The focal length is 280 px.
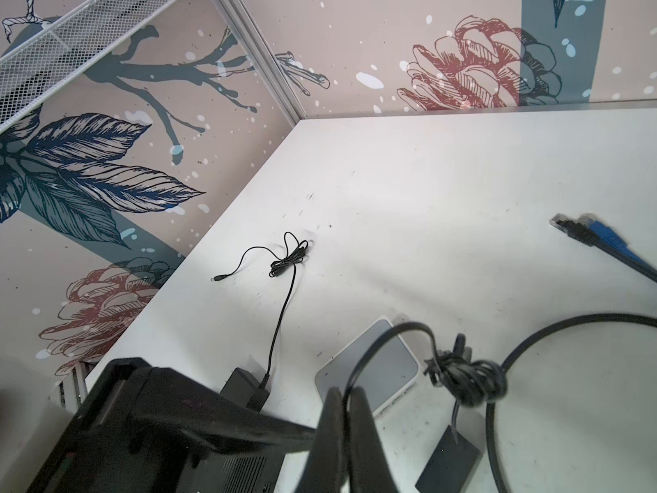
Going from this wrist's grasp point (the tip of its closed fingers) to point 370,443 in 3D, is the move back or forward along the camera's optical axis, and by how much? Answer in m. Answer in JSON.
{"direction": "back", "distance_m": 0.027}

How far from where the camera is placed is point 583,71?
344 millimetres

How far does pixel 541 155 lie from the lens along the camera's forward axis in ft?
1.084

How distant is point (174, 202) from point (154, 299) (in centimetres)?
20.4

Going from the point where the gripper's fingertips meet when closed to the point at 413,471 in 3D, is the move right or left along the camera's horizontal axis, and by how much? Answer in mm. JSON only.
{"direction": "right", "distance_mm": 68}

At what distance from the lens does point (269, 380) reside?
355 millimetres

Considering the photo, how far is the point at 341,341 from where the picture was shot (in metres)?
0.333

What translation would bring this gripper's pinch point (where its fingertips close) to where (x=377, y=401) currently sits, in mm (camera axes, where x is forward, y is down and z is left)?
(172, 91, -43)

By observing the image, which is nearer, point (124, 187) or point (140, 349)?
point (140, 349)

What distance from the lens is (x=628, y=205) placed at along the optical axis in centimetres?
25.5

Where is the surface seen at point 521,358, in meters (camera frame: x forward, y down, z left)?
(0.235, 0.092, -0.171)

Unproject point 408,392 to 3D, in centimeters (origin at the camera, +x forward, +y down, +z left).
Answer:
(26.6, 13.2, -7.9)

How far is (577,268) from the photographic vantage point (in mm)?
249

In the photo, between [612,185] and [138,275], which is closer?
[612,185]

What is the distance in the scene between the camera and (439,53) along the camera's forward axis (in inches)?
17.44

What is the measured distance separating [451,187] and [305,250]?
0.234 m

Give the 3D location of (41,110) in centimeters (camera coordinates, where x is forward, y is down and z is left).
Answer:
(48.7, -21.1, 47.4)

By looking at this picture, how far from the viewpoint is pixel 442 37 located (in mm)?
423

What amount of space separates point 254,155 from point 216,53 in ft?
0.729

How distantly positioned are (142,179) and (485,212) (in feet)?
2.125

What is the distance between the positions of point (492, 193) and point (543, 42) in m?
0.211

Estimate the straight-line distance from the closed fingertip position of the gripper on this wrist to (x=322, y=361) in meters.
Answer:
0.250

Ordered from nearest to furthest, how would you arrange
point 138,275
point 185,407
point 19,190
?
point 185,407 < point 19,190 < point 138,275

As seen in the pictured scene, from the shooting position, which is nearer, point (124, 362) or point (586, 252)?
point (124, 362)

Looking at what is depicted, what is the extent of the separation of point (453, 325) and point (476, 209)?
0.475 ft

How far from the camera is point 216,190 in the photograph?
71.1 centimetres

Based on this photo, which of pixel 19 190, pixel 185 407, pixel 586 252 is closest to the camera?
pixel 185 407
